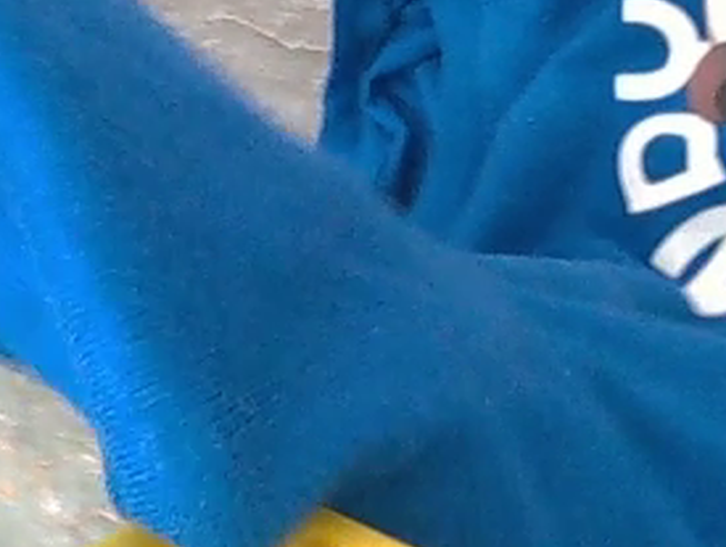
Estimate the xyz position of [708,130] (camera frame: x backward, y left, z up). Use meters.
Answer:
(-0.271, -0.088, 0.037)

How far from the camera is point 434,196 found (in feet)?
1.00

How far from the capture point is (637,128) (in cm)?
28.3

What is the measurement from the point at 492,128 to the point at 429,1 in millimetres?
52

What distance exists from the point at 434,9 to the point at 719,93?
0.301ft

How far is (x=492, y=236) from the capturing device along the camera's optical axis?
0.941 feet

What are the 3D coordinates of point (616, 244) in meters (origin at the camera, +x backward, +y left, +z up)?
(-0.278, -0.065, 0.008)

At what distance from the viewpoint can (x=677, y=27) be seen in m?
0.28

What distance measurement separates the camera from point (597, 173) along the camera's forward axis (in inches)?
11.13

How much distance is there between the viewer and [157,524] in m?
0.07

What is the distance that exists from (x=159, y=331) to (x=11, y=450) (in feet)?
1.08

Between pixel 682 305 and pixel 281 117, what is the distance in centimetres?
17.3

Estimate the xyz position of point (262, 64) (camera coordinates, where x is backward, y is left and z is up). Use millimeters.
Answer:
(-392, 39, 81)

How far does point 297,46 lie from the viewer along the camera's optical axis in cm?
38.6

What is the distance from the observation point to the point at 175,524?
74 mm

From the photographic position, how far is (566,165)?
0.28 metres
